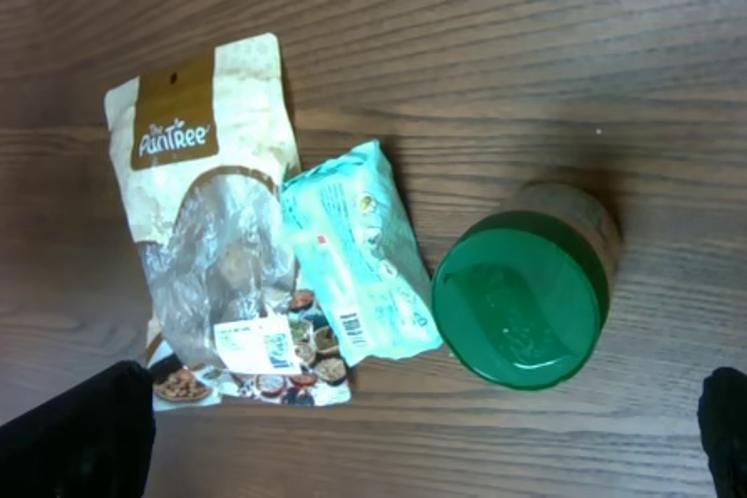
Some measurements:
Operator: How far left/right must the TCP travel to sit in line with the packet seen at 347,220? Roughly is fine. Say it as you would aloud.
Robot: left: five centimetres
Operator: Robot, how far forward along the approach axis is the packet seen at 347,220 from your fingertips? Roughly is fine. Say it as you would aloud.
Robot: eighteen centimetres
